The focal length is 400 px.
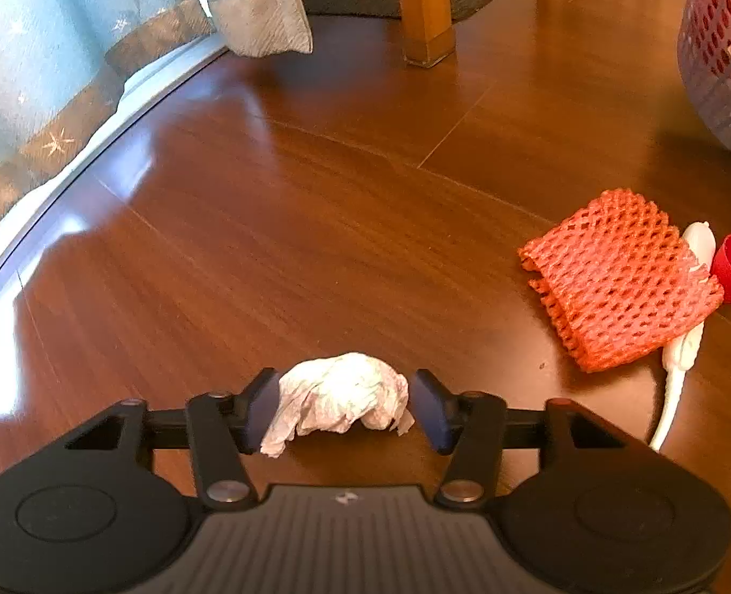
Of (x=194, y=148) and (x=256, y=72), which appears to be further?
(x=256, y=72)

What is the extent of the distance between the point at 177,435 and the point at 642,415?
0.641ft

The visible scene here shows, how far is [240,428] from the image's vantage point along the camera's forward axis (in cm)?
9.0

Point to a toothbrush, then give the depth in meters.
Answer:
(683, 358), 0.153 meters

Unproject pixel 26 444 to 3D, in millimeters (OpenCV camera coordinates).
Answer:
(-259, 119, 212)

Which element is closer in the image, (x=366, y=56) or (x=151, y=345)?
(x=151, y=345)

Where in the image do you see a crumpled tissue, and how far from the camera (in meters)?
(338, 400), 0.151 meters

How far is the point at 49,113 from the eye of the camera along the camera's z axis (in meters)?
0.280

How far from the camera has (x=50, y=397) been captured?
23.0 centimetres

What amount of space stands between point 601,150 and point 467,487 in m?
0.276

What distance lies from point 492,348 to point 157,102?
1.636 feet

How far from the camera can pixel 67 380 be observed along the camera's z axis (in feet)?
0.771

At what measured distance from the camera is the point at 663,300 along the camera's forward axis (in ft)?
0.502

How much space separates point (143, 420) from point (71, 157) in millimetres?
392

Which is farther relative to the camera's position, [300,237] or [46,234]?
[46,234]

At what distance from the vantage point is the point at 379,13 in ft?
1.407

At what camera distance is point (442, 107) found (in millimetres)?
297

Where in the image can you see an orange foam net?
(619, 283)

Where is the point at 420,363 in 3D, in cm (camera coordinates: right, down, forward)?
(2.7, 3.3, 19.7)

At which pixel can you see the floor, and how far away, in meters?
[303, 218], 0.263 meters

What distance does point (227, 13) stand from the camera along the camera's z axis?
270mm
